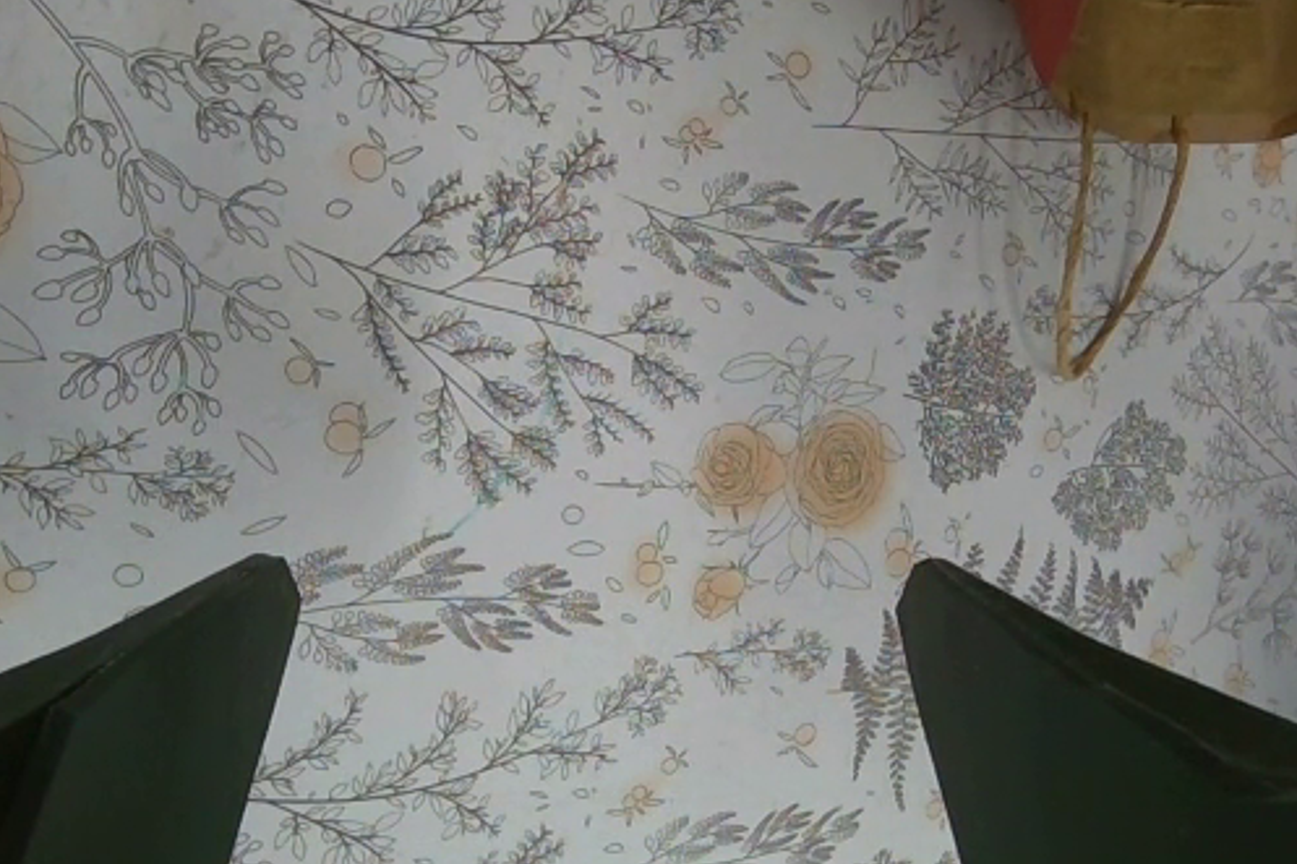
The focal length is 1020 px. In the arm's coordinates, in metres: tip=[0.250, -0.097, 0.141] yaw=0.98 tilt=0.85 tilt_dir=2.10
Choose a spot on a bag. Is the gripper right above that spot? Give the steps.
Bag: at (1154, 43)
Where the gripper would land: (377, 460)
Error right in the picture: about 0.275 m
Error up in the picture: about 0.135 m
Picture right, in the arm's axes = (cos(yaw), sin(yaw)) = (cos(0.98), sin(0.98)) = (0.557, 0.830)
Picture up, in the arm's axes = (-sin(yaw), cos(yaw)) = (-0.830, 0.557)
Move = error right * picture right + error up * picture up = 0.275 * (0.557, 0.830) + 0.135 * (-0.830, 0.557) = (0.041, 0.303) m
Goal = tip + move = (0.250, -0.097) + (0.041, 0.303) = (0.291, 0.206) m
Length of the move = sqrt(0.041^2 + 0.303^2) = 0.306 m
Lined up (within 0.02 m)? 0.306 >= 0.02, so no
